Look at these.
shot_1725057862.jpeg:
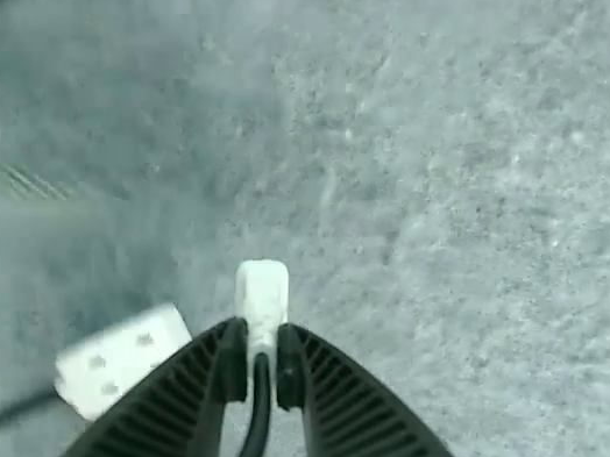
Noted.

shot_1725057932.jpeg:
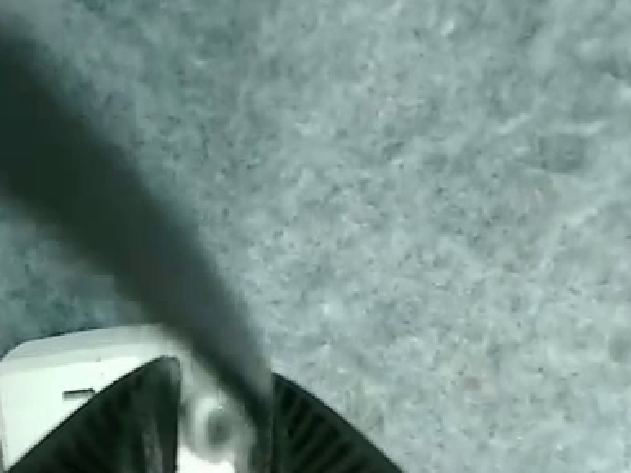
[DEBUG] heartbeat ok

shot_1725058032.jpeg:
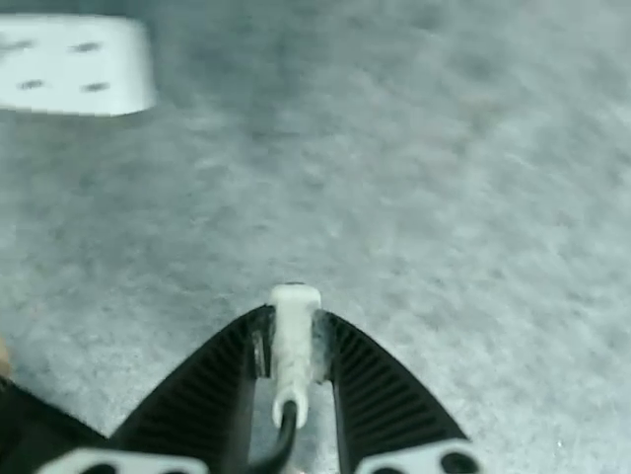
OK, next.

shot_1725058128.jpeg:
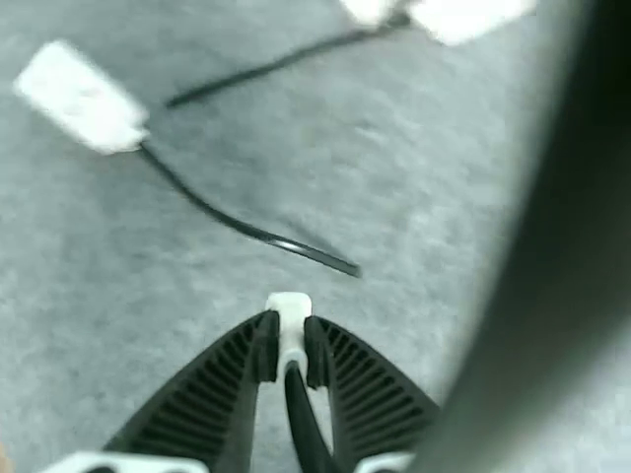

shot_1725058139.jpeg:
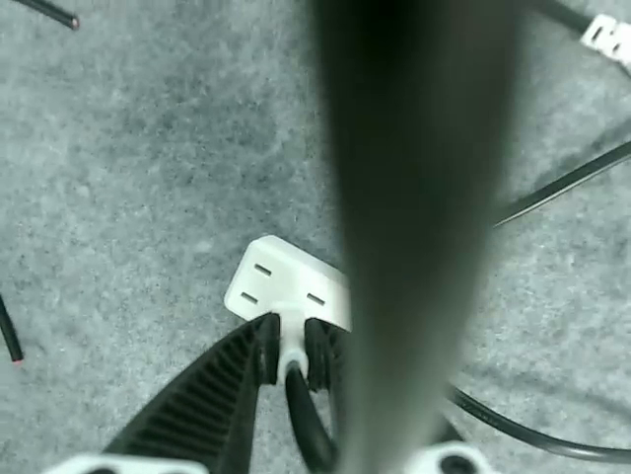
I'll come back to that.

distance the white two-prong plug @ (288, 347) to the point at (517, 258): 9 centimetres
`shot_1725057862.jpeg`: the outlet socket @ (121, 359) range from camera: 20 centimetres
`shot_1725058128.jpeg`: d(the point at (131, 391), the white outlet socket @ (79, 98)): 14 centimetres
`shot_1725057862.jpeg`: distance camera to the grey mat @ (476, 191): 21 centimetres
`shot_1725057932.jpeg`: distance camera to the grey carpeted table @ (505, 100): 15 centimetres
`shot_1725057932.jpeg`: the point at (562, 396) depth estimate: 17 centimetres
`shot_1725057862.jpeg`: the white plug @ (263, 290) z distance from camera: 14 centimetres
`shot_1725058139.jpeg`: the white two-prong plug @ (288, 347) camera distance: 12 centimetres
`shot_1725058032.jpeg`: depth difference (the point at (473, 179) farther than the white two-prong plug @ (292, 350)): 6 centimetres
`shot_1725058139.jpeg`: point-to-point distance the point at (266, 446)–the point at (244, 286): 7 centimetres
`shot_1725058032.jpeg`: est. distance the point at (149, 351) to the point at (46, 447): 7 centimetres
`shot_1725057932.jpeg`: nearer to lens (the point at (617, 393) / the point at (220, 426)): The point at (220, 426)
